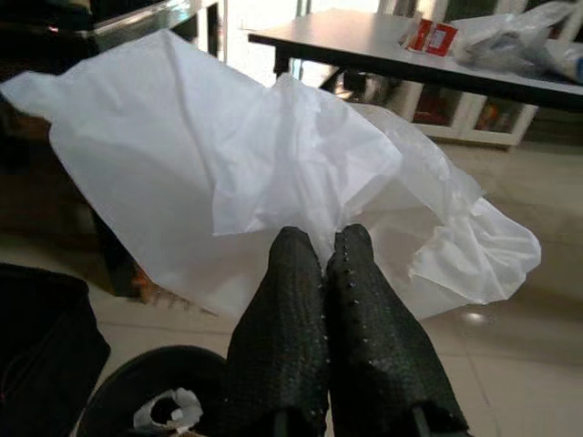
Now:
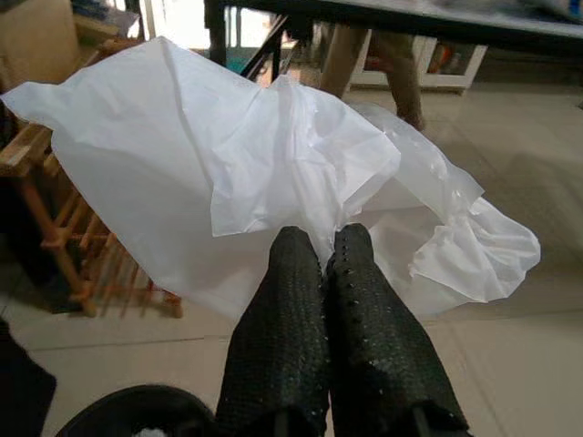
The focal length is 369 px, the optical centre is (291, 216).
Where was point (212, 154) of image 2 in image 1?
moved
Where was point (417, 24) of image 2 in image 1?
[442, 77]
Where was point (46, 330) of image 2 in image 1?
[107, 309]
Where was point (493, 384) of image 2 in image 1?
[510, 425]
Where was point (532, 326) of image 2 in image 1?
[559, 376]
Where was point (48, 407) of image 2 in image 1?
[102, 369]
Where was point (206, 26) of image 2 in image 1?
[274, 71]
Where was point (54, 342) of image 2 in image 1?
[112, 319]
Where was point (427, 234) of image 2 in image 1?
moved
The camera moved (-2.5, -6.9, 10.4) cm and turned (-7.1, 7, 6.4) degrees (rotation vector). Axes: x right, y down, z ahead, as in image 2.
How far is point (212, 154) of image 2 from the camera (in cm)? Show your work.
Match in image 1: it moved, so can't triangulate
Estimated depth: about 10.6 cm
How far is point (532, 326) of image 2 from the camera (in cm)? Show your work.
Match in image 1: (559, 376)
Lens distortion: small
Without the rotation = (559, 376) rotated by (7.1, -7, -6.4) degrees = (499, 290)
Parallax in y = 290 - 326 = -36 px
Pixels from centre = 290 - 216 = 74 px
Depth = (focal length * move down - pixels from centre * move ahead) / parallax = (369 * (-6.9) - 74 * 10.4) / (-36) = (-2546.1 - 769.6) / (-36) = -3315.7 / (-36) = 92.1 cm
